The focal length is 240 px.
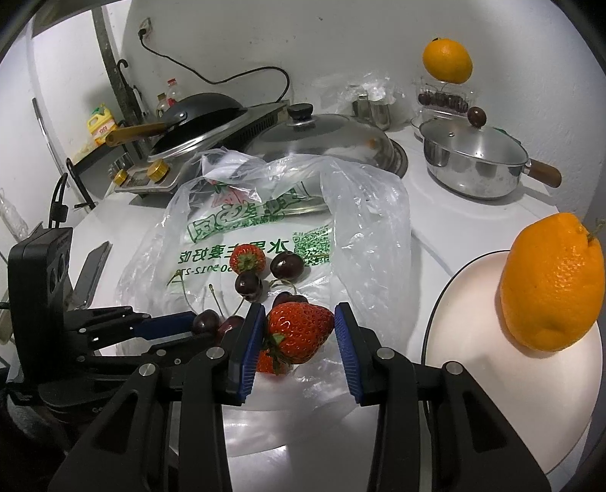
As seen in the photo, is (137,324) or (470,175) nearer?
(137,324)

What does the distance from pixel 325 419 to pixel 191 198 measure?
0.29 metres

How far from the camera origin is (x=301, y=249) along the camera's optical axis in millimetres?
243

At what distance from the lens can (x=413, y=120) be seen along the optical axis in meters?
0.41

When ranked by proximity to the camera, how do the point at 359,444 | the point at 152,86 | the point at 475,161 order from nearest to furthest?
the point at 359,444, the point at 475,161, the point at 152,86

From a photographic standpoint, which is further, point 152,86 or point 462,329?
point 152,86

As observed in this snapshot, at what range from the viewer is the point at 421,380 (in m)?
0.06

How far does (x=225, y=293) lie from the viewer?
0.22 meters

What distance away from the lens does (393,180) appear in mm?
160

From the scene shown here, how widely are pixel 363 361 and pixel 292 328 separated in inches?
1.59

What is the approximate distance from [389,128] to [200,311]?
51.6 centimetres

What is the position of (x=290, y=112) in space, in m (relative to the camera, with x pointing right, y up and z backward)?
(-0.019, 0.213, -0.331)

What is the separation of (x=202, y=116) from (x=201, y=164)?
30.2 centimetres

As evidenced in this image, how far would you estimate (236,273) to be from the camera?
0.24 metres

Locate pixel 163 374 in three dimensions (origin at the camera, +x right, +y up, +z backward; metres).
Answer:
(-0.050, -0.047, -0.064)

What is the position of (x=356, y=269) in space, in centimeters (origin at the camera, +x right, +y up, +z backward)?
(3.2, -1.4, -13.8)

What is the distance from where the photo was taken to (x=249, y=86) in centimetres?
59.6

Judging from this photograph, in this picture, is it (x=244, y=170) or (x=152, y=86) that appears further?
(x=152, y=86)

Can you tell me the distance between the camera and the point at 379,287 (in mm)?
129

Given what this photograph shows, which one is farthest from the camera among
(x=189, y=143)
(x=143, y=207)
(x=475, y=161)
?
(x=143, y=207)

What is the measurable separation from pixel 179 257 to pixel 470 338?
0.33 m

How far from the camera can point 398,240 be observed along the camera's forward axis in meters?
0.14

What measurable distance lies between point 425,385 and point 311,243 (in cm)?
19.1
